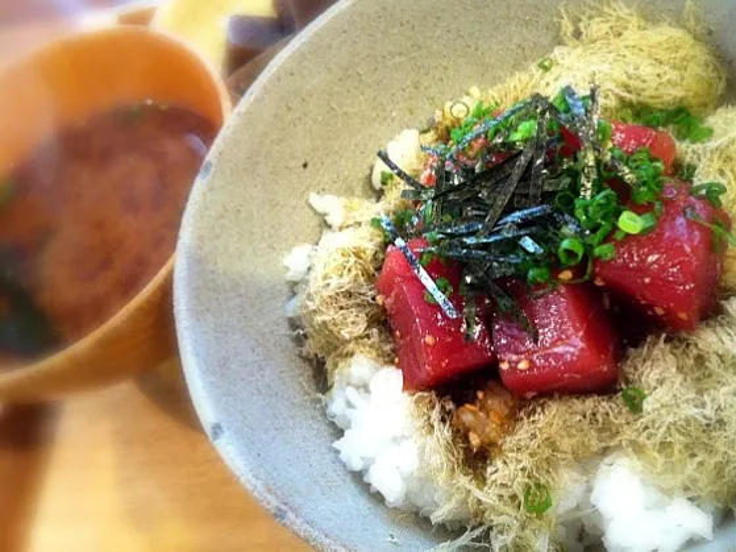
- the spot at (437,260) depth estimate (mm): 234
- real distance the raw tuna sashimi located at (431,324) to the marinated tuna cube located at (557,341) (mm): 26
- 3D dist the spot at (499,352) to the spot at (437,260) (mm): 23
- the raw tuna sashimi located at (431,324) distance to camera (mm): 228
